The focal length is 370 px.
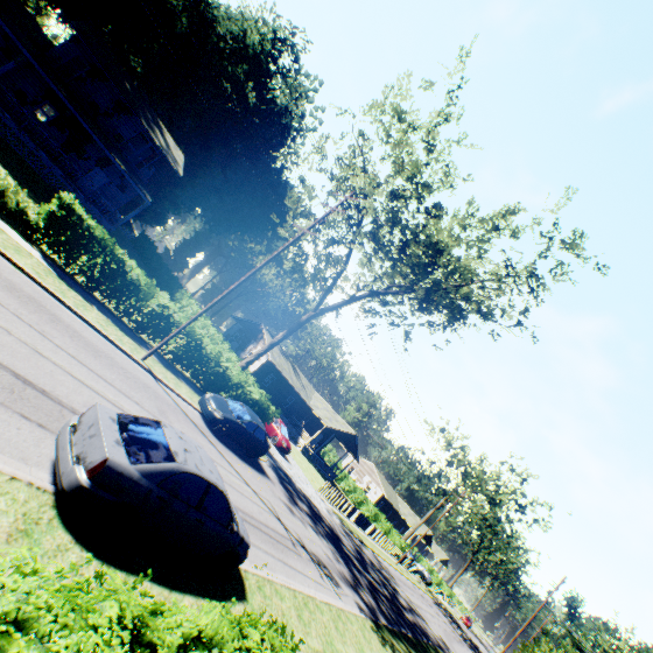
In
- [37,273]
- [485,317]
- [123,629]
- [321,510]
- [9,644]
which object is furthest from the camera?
[321,510]

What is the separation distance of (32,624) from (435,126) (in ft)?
66.2

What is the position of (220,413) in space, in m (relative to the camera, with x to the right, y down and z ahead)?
(-4.80, 3.98, 16.92)

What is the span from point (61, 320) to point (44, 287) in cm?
163

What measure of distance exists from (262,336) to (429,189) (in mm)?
30559

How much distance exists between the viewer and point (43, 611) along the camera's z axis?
96.0 inches

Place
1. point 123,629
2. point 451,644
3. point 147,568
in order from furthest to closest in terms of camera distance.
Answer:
point 451,644 → point 147,568 → point 123,629

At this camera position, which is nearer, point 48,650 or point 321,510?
point 48,650

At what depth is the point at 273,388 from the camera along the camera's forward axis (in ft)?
148

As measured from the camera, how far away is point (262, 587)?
9410 mm

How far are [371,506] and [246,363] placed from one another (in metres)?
39.0

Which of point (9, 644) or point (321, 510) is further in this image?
point (321, 510)

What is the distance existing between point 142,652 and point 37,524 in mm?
2955

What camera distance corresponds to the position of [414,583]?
44866mm

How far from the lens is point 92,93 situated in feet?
92.1

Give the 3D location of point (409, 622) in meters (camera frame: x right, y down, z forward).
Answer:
(5.44, 19.29, 23.96)

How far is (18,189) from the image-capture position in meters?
13.9

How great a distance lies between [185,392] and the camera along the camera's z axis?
17.6m

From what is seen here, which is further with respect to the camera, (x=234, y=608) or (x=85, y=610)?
(x=234, y=608)

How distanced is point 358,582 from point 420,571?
51.6 meters

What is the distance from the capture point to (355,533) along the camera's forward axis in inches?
1260

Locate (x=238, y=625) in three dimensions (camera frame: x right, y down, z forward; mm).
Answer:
(-1001, 3413, 4192)

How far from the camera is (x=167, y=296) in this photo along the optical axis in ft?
60.9
